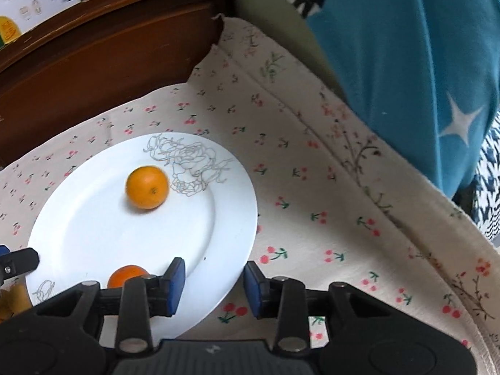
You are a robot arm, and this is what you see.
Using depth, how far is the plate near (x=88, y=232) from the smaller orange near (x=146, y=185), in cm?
approx 6.1 cm
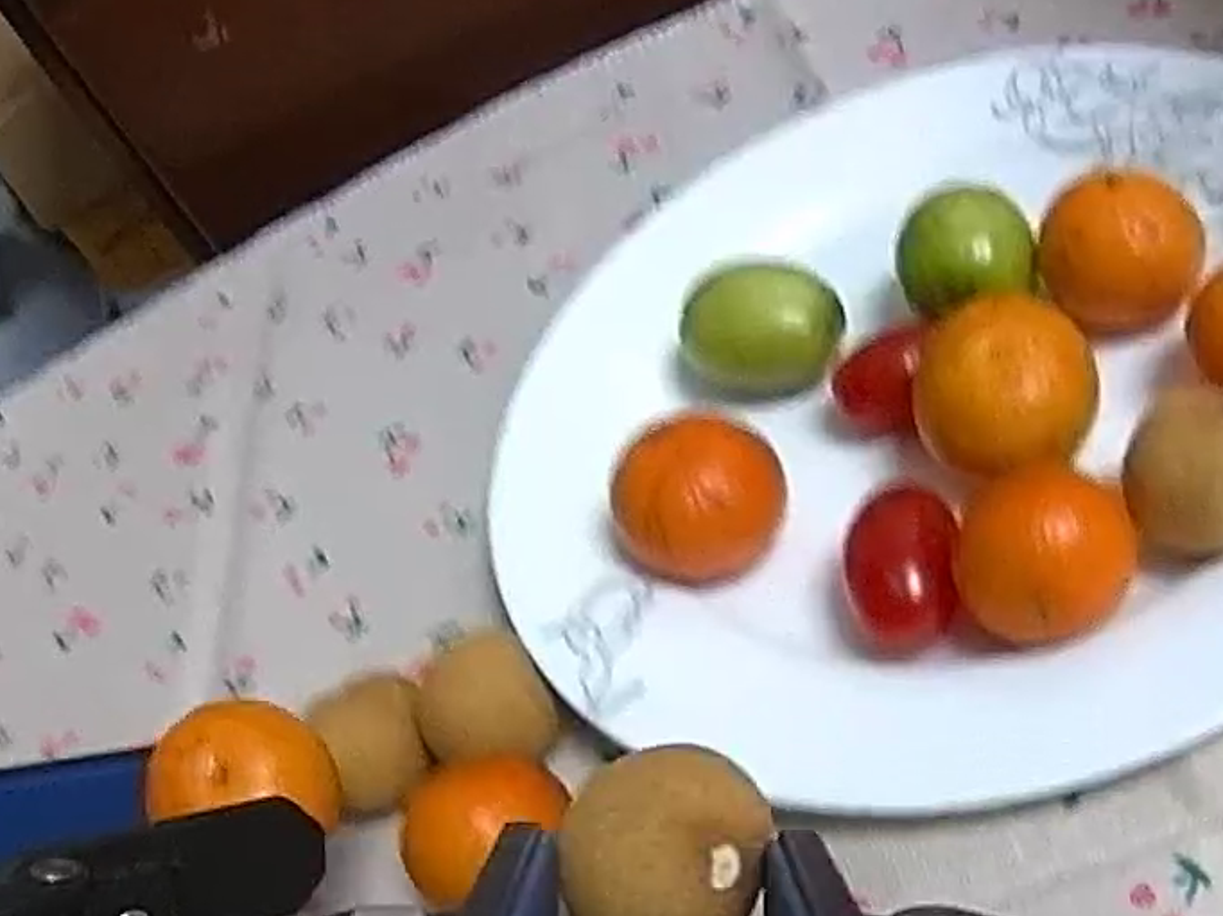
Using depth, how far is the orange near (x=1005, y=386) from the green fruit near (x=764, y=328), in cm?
approx 6.3 cm
